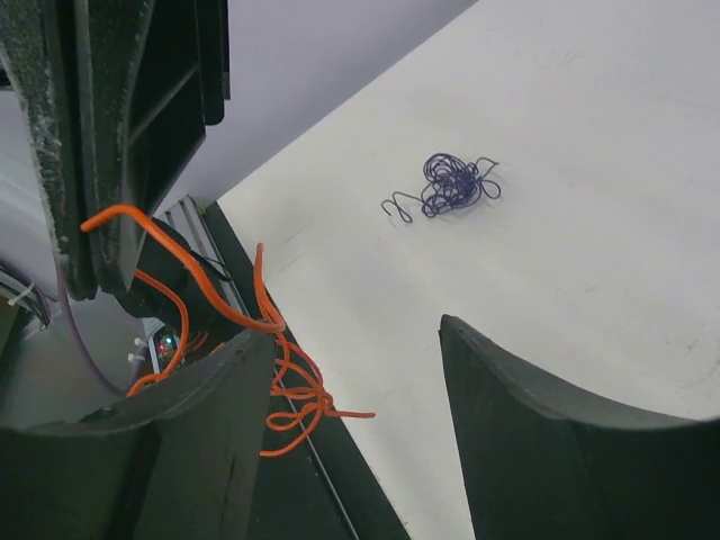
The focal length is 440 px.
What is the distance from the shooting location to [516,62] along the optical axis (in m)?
0.583

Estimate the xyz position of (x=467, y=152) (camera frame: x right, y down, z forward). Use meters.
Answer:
(0.125, -0.146, 0.516)

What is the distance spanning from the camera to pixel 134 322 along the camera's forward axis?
0.603 m

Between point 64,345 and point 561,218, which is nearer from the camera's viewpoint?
point 561,218

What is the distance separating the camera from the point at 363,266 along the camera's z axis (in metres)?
0.477

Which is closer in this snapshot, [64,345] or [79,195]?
[79,195]

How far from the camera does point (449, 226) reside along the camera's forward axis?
45.7 centimetres

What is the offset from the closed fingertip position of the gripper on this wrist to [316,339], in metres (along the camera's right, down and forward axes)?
(-0.044, 0.046, 0.294)

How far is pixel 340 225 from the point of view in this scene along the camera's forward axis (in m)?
0.536

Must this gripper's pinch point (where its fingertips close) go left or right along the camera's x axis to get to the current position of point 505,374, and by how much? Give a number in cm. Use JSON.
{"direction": "right", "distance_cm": 3.2}

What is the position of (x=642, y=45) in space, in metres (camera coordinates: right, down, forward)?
(0.322, -0.263, 0.496)

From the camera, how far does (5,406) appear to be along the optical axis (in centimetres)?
60.5

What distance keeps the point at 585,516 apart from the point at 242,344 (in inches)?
3.44

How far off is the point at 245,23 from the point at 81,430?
29.22 inches

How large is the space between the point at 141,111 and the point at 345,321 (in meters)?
0.343

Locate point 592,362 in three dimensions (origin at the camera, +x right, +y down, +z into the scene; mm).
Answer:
(168, 63, 317)

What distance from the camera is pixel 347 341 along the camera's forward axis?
0.425 m

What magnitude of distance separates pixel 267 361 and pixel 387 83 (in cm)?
66.1

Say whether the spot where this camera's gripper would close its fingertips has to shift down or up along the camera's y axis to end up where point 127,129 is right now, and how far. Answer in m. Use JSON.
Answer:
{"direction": "up", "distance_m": 0.051}

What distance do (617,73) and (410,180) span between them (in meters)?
0.258

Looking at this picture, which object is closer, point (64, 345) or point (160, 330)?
point (160, 330)

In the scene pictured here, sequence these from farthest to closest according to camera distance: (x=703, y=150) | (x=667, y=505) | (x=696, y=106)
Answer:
1. (x=696, y=106)
2. (x=703, y=150)
3. (x=667, y=505)

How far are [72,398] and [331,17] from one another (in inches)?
26.89

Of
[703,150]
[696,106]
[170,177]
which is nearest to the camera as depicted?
[170,177]

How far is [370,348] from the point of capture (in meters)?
0.409

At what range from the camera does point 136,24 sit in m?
0.098

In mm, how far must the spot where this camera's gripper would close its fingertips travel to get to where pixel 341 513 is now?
243
